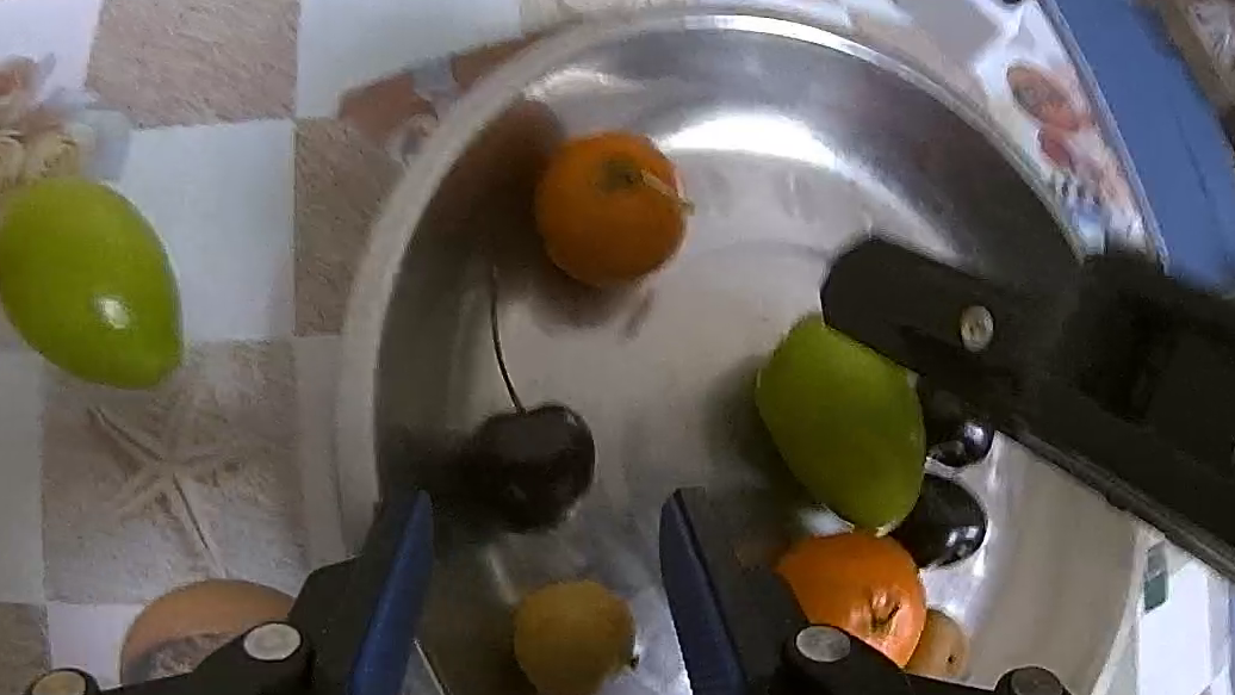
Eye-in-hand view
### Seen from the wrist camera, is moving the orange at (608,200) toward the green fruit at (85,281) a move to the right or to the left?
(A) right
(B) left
B

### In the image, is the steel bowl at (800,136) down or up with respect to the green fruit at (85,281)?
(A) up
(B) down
A

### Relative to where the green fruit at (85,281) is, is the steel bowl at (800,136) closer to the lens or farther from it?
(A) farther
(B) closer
A

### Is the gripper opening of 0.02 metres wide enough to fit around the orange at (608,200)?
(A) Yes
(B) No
B

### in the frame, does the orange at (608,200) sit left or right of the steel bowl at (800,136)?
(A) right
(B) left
B

